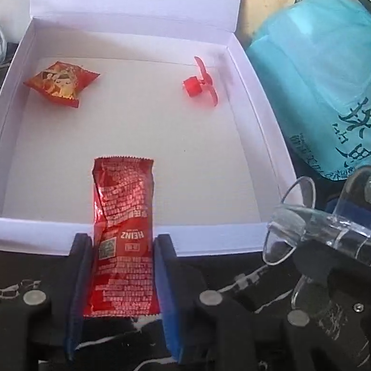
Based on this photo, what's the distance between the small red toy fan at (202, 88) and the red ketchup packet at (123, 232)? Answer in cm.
The red ketchup packet at (123, 232) lies at a distance from the small red toy fan at (202, 88) of about 23.4 cm.
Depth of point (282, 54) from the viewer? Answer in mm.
The z-distance from the camera to point (282, 54) is 258 mm.
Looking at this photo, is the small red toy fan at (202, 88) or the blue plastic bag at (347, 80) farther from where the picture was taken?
Comparing the blue plastic bag at (347, 80) and the small red toy fan at (202, 88), the more distant object is the small red toy fan.
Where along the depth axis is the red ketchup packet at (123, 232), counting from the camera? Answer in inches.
Measured from the camera, the red ketchup packet at (123, 232) is 4.7 in away.
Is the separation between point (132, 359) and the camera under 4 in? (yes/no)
No
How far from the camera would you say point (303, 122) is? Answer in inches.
The camera sees point (303, 122) at a depth of 10.7 in.
